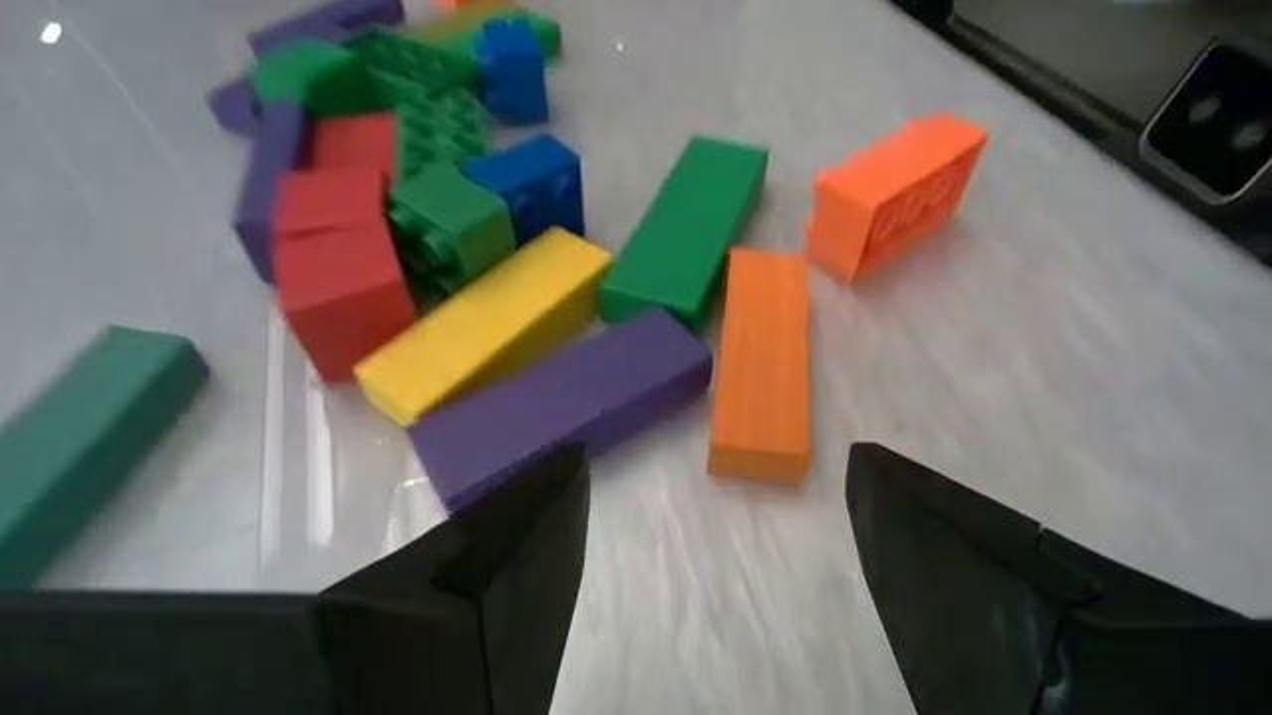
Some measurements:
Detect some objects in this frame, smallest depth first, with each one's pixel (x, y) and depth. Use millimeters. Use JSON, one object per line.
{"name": "green block", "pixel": [70, 449], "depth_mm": 147}
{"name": "orange block", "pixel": [762, 398], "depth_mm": 161}
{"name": "purple block", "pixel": [599, 392], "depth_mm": 161}
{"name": "red block", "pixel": [342, 292], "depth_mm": 162}
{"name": "green block", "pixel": [452, 229], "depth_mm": 176}
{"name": "yellow block", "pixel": [515, 314], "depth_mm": 177}
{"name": "red block", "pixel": [309, 201], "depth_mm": 187}
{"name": "orange block", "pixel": [895, 193], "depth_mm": 193}
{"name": "green block", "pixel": [674, 261], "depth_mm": 194}
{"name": "blue toy brick", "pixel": [539, 179], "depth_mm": 194}
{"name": "purple block", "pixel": [281, 138], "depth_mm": 218}
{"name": "red block", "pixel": [352, 142], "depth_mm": 231}
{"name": "green block", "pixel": [450, 124], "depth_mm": 231}
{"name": "green block", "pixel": [322, 76], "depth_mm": 241}
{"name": "blue toy brick", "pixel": [511, 60], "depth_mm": 252}
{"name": "purple block", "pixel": [235, 106], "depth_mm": 257}
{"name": "green block", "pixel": [396, 54], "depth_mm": 264}

